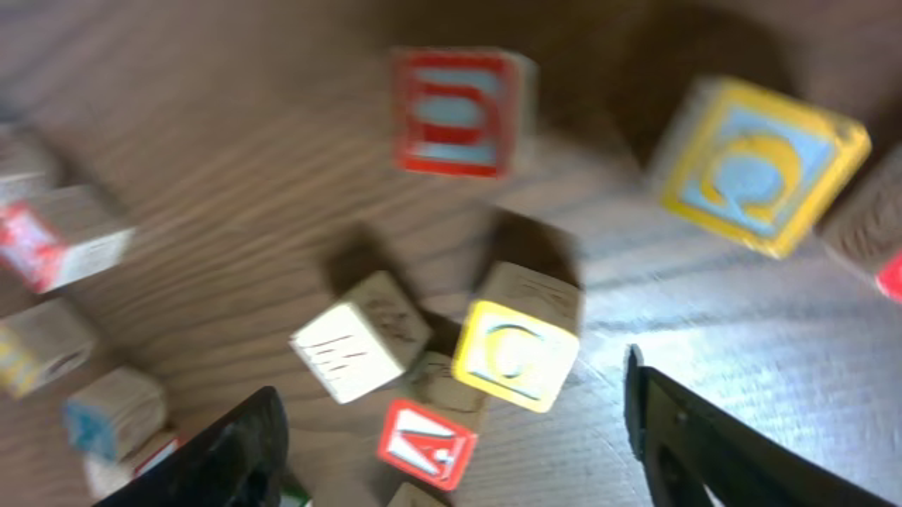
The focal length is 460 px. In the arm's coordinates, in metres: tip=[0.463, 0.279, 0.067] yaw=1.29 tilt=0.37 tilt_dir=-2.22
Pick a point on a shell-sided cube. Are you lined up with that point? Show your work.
Shell-sided cube: pixel (758, 155)
Where the gripper would land: (494, 334)
Error right in the picture: about 0.057 m
Error up in the picture: about 0.053 m
Picture right, in the arm's axes = (cos(yaw), sin(yaw)) = (cos(1.29), sin(1.29)) = (0.277, 0.961)
Picture up, in the arm's axes = (-sin(yaw), cos(yaw)) = (-0.961, 0.277)
Move = error right * picture right + error up * picture up = 0.057 * (0.277, 0.961) + 0.053 * (-0.961, 0.277) = (-0.035, 0.069) m
New position = tip + move = (0.463, 0.279) + (-0.035, 0.069) = (0.428, 0.348) m
Distance to move = sqrt((-0.035)^2 + 0.069^2) = 0.077 m
Lined up (within 0.02 m)? 0.077 >= 0.02, so no
